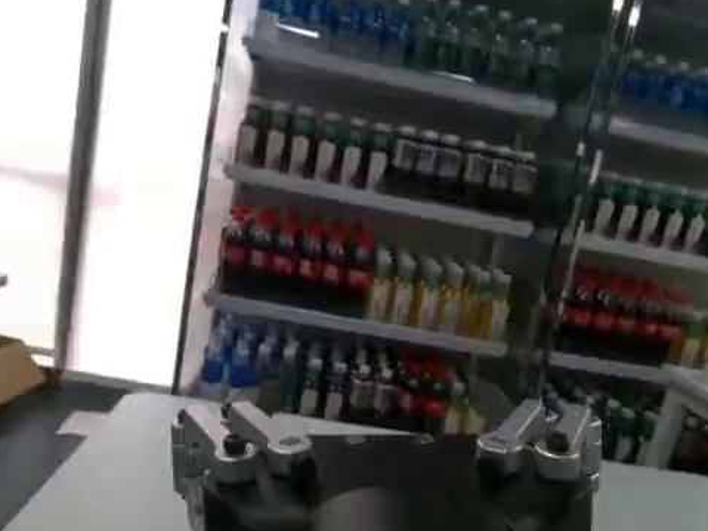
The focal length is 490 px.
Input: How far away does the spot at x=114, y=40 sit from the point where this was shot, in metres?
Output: 1.8 m
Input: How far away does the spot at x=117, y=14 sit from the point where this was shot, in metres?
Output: 1.8 m
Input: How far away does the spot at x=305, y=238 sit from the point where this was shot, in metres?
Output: 1.4 m
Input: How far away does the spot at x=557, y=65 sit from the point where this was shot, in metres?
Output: 1.4 m
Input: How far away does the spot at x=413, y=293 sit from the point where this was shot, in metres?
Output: 1.4 m
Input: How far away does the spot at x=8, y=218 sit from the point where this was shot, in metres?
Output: 1.9 m
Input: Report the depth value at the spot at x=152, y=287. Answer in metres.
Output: 2.0 m
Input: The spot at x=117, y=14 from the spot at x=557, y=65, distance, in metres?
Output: 1.6 m
